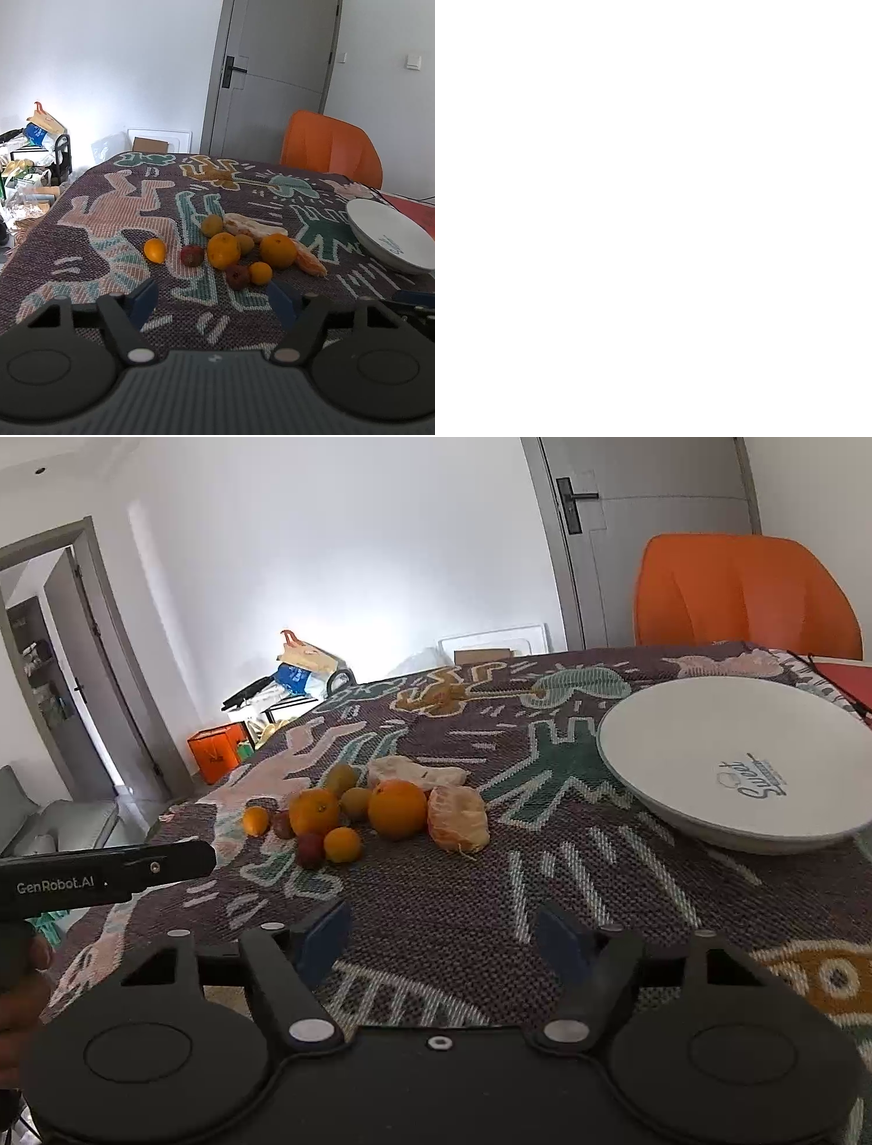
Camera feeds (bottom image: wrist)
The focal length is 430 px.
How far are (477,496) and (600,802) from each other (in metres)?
1.646

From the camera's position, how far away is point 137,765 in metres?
2.570

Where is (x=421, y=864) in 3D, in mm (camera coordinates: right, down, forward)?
(-9, 44, 261)

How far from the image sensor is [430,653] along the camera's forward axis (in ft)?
5.727

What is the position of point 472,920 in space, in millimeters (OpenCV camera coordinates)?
(18, 65, 212)

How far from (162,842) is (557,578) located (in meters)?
1.622

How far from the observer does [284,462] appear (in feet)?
4.897

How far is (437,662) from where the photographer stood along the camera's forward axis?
1735 millimetres

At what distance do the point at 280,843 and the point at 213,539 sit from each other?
7.507 feet

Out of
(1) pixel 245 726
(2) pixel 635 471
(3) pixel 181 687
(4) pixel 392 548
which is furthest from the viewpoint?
(3) pixel 181 687

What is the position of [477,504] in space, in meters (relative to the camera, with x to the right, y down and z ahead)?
(0.162, -1.132, 1.438)

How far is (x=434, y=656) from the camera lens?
1.751 meters

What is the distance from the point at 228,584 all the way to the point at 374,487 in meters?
0.975

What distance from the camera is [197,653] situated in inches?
88.37

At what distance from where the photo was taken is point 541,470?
4.174 feet

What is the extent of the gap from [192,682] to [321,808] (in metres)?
2.644

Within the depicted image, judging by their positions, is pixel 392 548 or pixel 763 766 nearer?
pixel 763 766

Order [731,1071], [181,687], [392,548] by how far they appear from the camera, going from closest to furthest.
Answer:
[731,1071], [392,548], [181,687]

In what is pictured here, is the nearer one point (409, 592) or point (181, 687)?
point (409, 592)

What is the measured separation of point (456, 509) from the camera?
4.821 feet

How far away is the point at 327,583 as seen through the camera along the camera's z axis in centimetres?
180.8

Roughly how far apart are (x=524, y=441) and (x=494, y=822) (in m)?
1.672

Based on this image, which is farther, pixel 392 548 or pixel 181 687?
pixel 181 687
